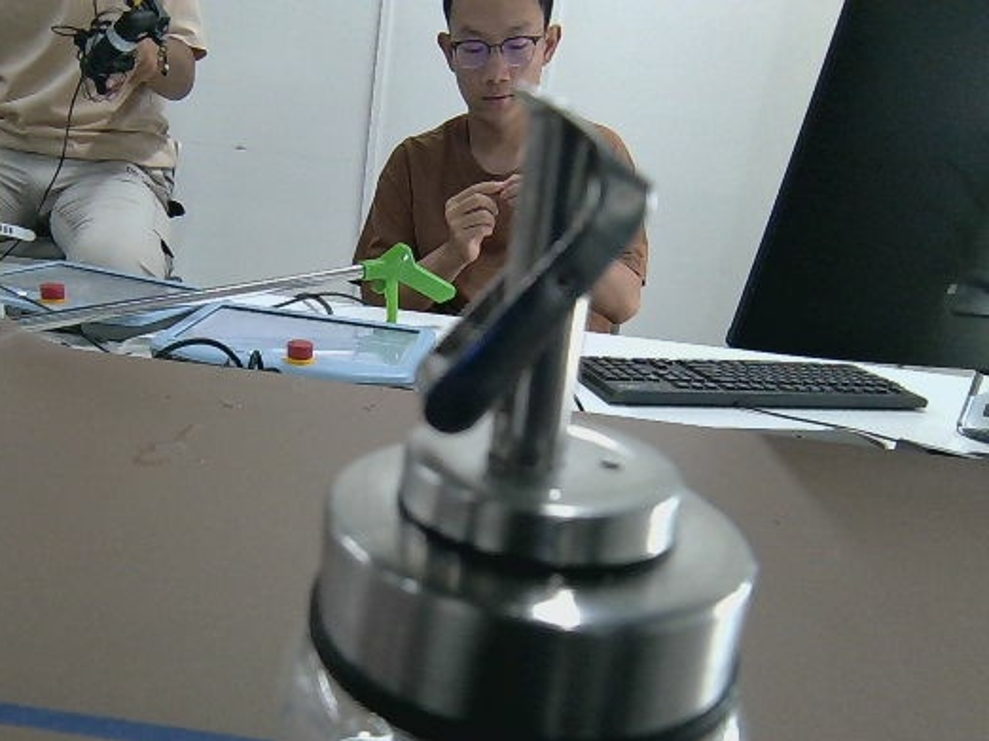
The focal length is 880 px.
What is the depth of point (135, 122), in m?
1.660
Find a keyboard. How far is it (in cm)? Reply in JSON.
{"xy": [620, 379], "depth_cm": 104.7}
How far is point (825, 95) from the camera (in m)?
0.654
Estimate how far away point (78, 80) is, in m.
1.610
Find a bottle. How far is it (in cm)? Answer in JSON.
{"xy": [510, 719], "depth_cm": 8.8}
